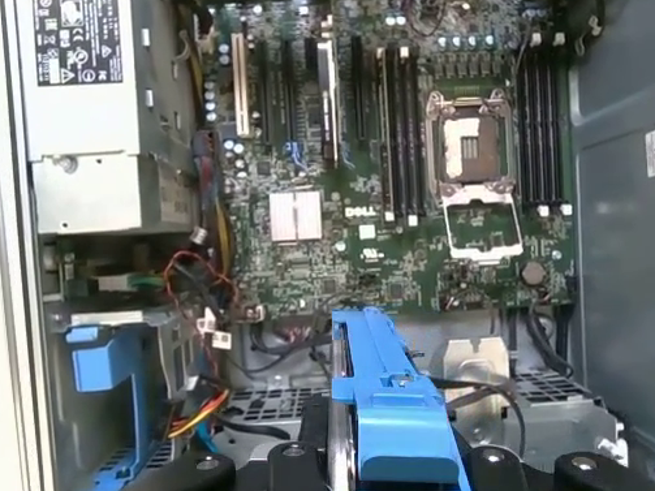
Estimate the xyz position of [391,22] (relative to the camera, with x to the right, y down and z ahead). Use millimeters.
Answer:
(55, -193, 452)

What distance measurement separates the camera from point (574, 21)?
1.466 ft

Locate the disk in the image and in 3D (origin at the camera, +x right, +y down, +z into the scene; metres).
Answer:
[384, 387], at (0.013, 0.031, 0.112)

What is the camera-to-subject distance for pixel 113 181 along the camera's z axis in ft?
1.01

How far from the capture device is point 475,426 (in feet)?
1.23

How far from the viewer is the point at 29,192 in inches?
12.13

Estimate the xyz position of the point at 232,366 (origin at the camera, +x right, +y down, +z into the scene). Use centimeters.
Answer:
(-8.8, 11.2, 47.3)

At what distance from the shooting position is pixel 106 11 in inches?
12.14

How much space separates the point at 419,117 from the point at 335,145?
10.8 cm

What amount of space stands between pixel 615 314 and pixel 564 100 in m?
0.20

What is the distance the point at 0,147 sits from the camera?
30.7 cm

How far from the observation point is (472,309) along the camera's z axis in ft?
1.54

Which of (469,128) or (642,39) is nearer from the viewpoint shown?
(642,39)

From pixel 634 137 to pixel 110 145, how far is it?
0.36 meters

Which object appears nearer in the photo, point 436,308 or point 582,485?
point 582,485

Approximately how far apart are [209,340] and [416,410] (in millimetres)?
333

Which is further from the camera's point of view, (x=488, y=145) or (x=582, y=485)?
(x=488, y=145)

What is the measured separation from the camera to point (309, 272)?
46.0cm
